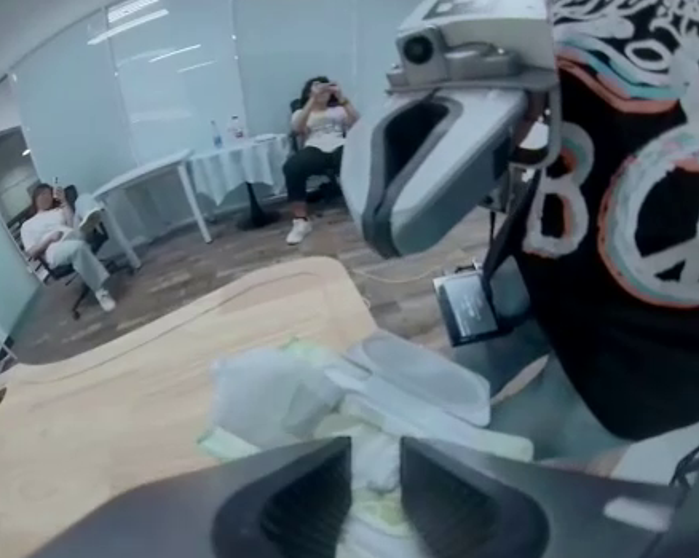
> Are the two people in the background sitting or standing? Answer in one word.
Sitting
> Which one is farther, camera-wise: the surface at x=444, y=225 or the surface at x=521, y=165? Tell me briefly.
I think the surface at x=521, y=165.
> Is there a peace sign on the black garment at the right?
Yes, there is.
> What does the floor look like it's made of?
It seems to be made of wood or wood-look planks.
